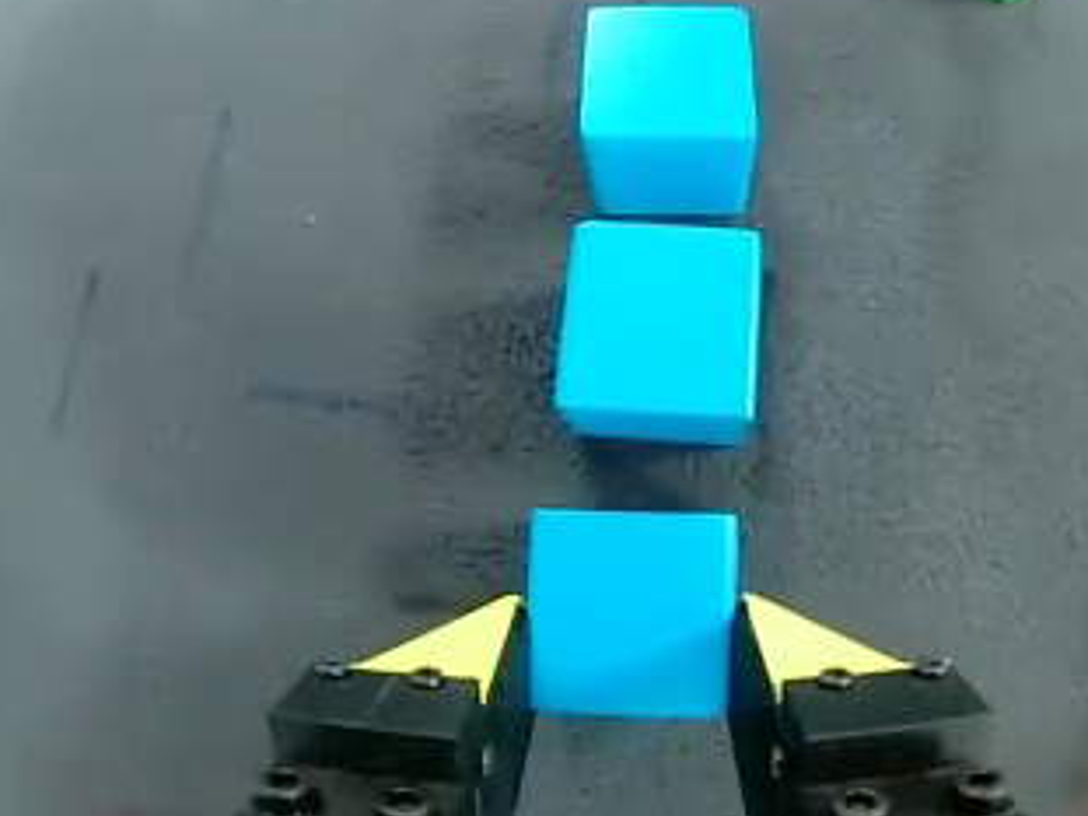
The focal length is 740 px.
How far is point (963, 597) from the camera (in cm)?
12.2
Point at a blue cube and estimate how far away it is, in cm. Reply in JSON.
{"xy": [669, 82], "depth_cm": 12.3}
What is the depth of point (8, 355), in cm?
14.8
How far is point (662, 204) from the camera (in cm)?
14.2
